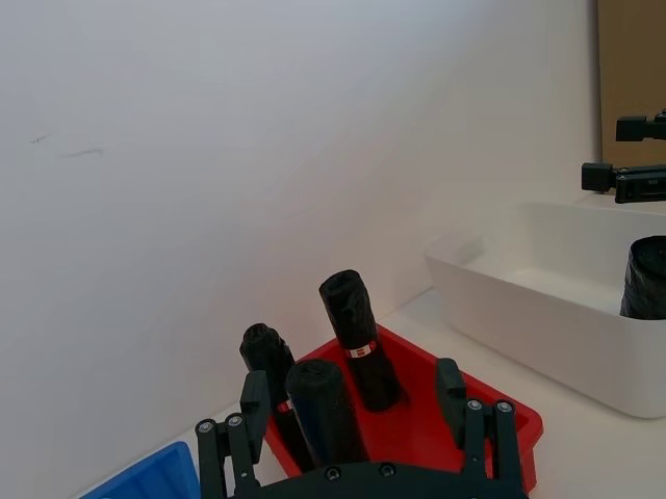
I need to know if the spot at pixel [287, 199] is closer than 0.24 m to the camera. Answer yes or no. no
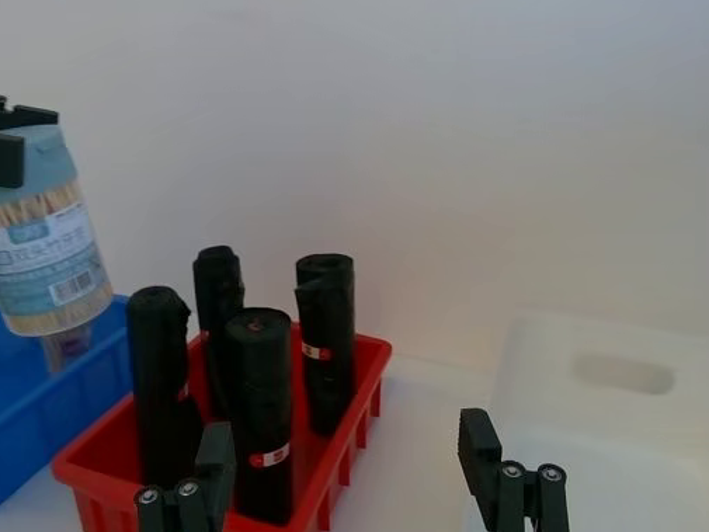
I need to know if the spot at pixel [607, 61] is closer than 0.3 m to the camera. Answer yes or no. no
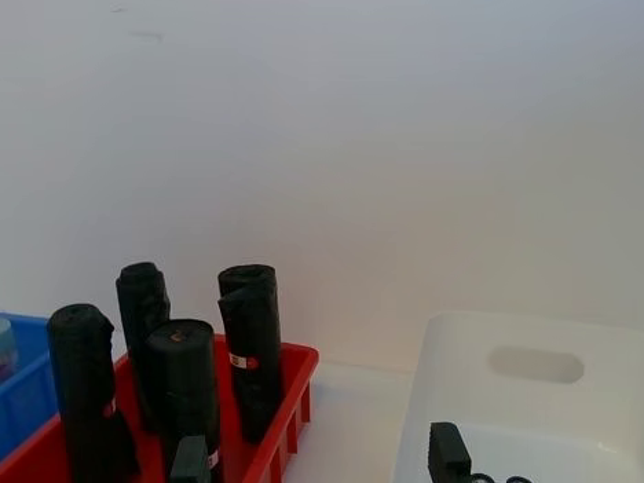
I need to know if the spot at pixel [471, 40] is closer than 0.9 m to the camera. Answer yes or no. yes
